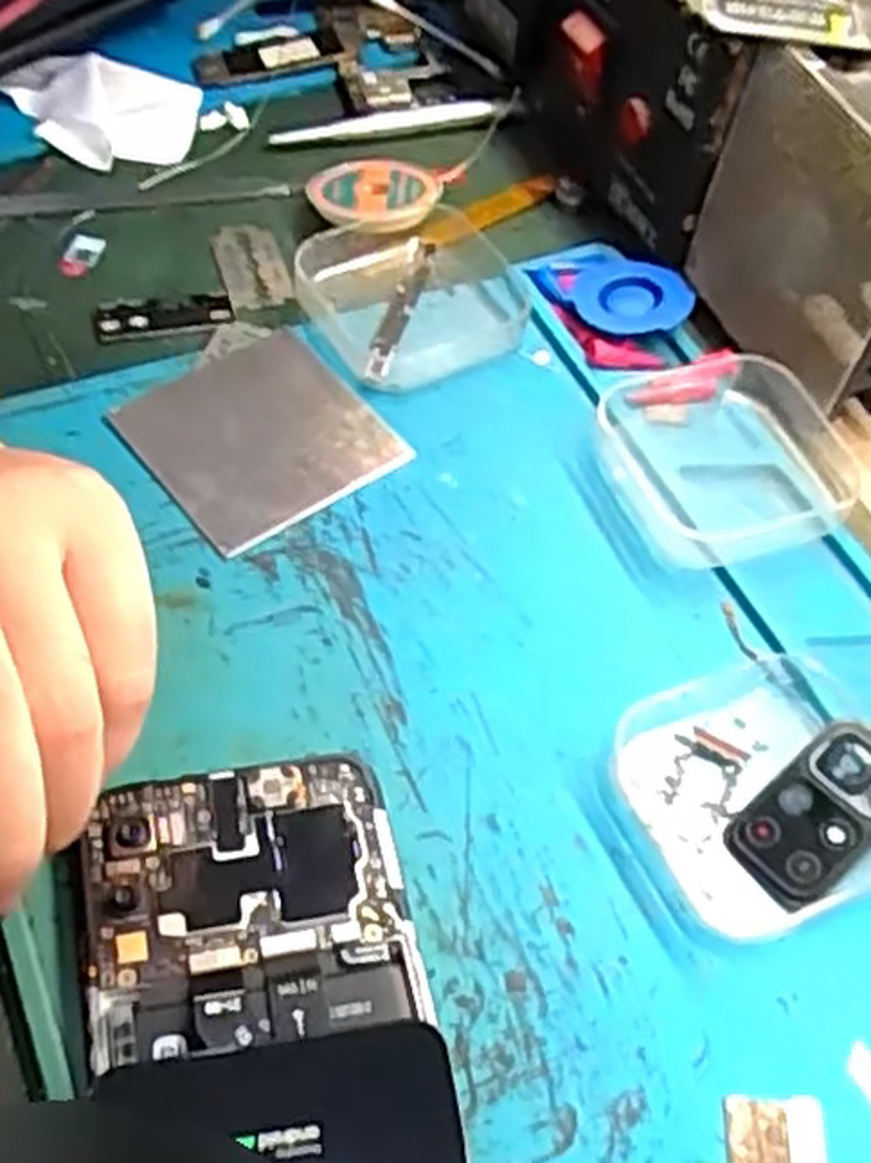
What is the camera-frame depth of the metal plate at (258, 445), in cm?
34.3
